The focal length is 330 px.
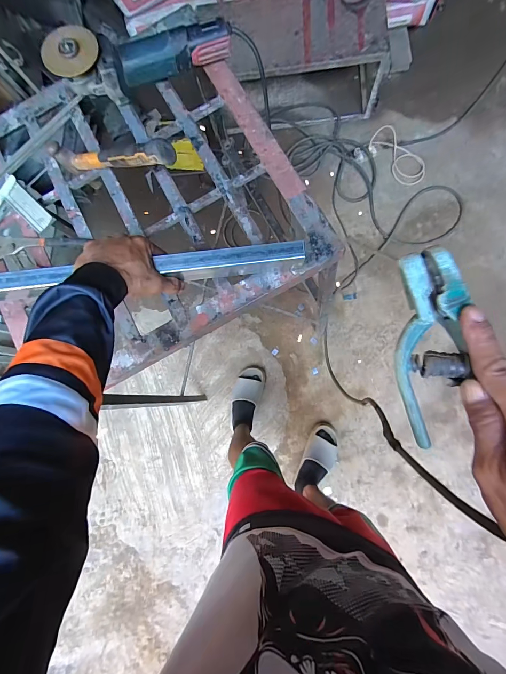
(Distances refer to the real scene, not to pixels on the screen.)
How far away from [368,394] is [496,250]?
761 mm

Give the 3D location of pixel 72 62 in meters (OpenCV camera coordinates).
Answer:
(-0.268, -0.409, 0.489)

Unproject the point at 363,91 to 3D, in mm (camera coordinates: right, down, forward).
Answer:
(486, -1075, 1441)

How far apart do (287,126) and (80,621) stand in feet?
7.098

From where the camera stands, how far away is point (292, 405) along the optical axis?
1312 mm

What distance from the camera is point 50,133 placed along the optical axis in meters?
0.579

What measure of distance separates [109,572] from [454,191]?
81.05 inches

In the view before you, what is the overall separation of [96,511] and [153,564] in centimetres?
30.5

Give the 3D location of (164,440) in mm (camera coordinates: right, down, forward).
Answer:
(-364, 425, 1345)

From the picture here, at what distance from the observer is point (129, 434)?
4.442 ft

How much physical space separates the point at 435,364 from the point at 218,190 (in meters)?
0.430

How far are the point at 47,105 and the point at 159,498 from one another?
1.282 meters

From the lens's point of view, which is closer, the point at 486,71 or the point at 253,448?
the point at 253,448

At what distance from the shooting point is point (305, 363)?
132.5 cm

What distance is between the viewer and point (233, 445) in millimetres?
1002

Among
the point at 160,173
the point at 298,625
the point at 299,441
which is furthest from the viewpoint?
the point at 299,441

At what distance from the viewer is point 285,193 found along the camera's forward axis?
515 millimetres

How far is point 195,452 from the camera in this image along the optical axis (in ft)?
4.361

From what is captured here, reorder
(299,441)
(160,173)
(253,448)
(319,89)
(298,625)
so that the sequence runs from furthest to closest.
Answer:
1. (319,89)
2. (299,441)
3. (253,448)
4. (160,173)
5. (298,625)

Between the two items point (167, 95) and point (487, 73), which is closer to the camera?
point (167, 95)

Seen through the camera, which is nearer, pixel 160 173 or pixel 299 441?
pixel 160 173

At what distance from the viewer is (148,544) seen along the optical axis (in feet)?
4.242

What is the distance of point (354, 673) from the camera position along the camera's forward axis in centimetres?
21.9
